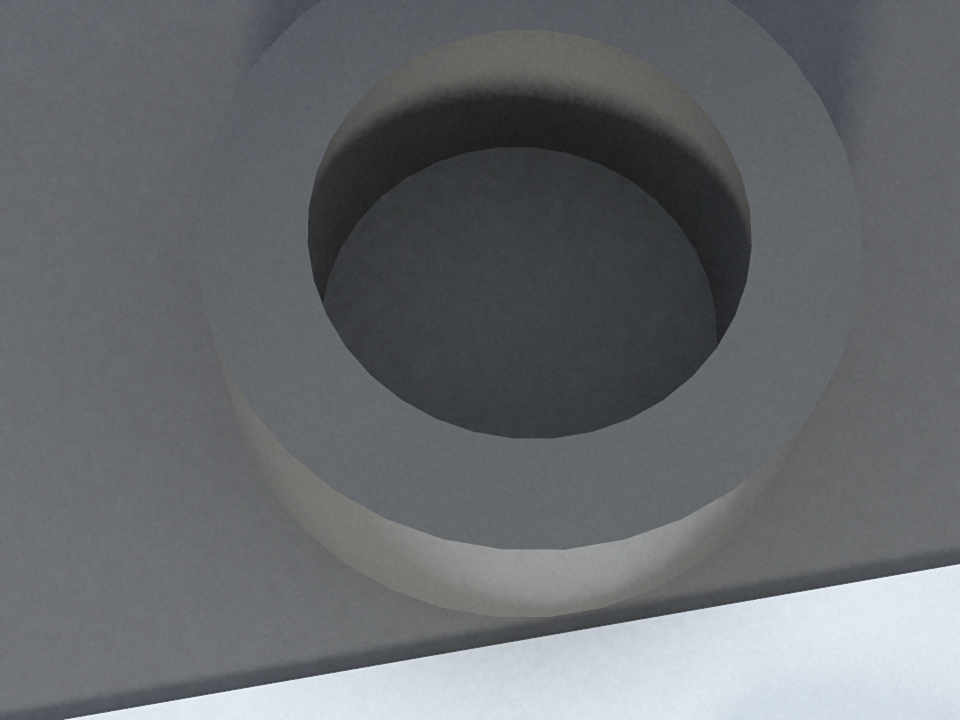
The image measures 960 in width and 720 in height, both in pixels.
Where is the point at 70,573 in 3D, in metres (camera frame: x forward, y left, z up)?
(0.396, 0.075, -0.039)

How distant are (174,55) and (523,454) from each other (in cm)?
12.8

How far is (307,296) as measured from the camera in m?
0.364

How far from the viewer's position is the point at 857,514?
403 mm

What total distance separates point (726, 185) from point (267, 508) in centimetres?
10.3

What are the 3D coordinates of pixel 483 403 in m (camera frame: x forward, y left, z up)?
(0.409, -0.001, -0.008)

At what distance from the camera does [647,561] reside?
0.373 metres

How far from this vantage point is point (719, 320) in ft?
1.347

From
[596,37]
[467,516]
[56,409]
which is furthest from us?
[56,409]

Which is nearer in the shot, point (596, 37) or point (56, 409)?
point (596, 37)

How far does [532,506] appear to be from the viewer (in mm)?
353

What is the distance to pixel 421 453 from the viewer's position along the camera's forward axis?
35.5 centimetres

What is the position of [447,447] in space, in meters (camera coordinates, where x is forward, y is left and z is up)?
(0.356, 0.005, -0.014)

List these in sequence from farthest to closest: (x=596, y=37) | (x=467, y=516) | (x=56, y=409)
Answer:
1. (x=56, y=409)
2. (x=596, y=37)
3. (x=467, y=516)

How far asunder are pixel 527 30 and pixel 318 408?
79 millimetres

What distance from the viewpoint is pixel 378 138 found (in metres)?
0.399

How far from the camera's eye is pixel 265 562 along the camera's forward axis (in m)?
0.398

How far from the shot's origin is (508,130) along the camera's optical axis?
42.0cm

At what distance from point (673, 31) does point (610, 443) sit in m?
0.078

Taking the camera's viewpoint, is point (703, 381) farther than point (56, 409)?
No

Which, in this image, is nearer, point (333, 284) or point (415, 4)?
point (415, 4)

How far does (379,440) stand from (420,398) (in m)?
0.054

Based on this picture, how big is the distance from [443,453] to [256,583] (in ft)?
0.196
